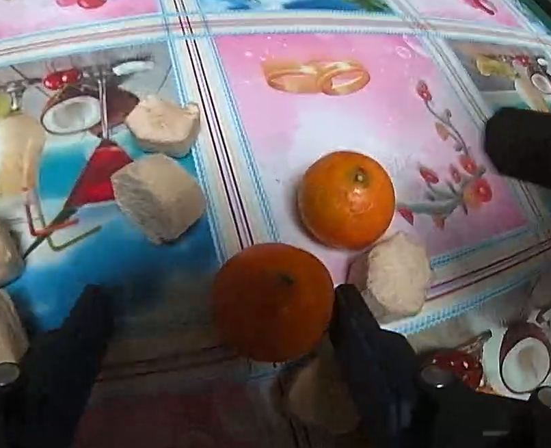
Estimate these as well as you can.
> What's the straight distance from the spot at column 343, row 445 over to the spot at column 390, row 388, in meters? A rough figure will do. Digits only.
0.05
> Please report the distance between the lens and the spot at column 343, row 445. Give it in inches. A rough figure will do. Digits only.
5
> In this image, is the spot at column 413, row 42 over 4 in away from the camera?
yes
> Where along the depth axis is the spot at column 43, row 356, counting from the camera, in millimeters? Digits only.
77
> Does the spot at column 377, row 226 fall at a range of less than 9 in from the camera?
yes
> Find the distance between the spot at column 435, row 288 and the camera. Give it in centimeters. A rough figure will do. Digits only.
15
